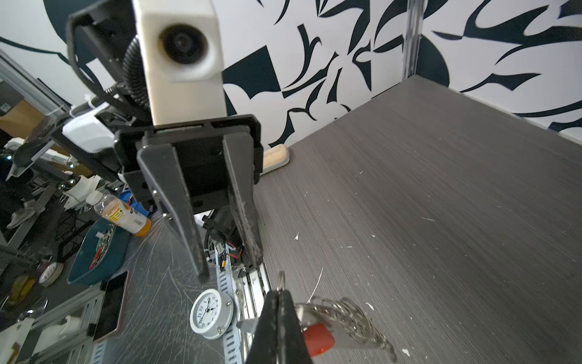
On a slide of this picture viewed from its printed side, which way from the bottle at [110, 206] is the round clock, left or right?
Right.
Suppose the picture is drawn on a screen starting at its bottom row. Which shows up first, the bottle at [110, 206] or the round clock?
The round clock.
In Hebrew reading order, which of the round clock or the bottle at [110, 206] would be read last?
The bottle.
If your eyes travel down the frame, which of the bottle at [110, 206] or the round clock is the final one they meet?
The round clock.
